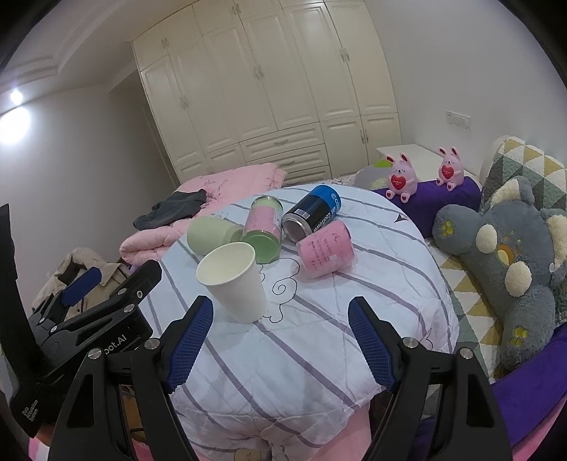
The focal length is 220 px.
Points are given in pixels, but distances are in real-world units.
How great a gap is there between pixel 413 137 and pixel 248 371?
2.057 m

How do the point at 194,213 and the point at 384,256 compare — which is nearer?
the point at 384,256

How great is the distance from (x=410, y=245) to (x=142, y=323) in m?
0.340

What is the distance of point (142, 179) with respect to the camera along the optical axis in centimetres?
279.1

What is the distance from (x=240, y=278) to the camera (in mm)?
219

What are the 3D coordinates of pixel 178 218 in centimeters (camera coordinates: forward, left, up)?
(108.9, 54.7, 13.4)

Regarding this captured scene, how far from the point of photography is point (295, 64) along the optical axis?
146.6 cm

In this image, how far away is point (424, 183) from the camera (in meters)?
0.671

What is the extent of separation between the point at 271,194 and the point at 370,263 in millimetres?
379

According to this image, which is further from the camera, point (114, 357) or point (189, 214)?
point (189, 214)

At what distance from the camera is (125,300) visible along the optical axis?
0.103 metres

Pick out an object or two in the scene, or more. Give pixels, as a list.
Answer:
- grey plush [503, 248]

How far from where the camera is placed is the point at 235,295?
229 mm

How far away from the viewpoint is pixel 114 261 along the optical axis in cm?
218.1

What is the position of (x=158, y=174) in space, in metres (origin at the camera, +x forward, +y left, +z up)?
(3.168, 2.049, 1.163)

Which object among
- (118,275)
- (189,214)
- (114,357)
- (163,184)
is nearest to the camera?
(114,357)

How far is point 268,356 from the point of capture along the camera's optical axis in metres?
0.220

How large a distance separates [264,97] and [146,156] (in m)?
2.344
